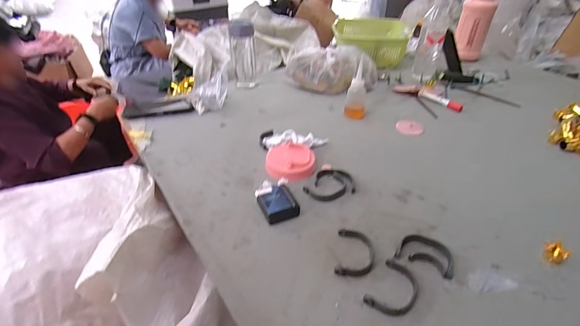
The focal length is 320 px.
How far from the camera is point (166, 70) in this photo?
1835mm

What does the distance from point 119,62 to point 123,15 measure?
0.267 m

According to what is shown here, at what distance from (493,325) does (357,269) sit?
0.168m

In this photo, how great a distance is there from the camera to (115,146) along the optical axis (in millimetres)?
1214

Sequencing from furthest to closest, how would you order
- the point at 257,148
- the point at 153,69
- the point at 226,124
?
1. the point at 153,69
2. the point at 226,124
3. the point at 257,148

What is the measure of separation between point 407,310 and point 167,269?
0.359 meters

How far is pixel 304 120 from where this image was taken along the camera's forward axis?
76.7cm

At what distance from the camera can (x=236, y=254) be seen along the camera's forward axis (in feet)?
1.520

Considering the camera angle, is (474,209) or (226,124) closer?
(474,209)

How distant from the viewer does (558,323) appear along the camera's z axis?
0.383m

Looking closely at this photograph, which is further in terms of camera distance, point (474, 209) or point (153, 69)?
point (153, 69)

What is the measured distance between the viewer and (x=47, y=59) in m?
2.006

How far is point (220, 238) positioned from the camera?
0.488 meters

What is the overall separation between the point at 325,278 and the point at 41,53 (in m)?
2.380

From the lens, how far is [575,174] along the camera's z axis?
1.906 ft

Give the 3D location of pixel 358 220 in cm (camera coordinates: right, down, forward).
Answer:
(11.1, 9.3, 51.7)

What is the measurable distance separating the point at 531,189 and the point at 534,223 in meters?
0.083

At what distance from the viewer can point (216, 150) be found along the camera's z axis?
0.673 m

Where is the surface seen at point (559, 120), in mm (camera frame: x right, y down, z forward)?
(627, -100, 746)

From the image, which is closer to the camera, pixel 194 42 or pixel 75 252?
pixel 75 252

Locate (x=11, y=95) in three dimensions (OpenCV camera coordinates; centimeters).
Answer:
(-90.3, -21.7, 103.7)

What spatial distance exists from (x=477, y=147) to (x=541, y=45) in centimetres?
194.3

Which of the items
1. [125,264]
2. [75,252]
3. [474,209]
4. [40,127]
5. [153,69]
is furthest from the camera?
[153,69]
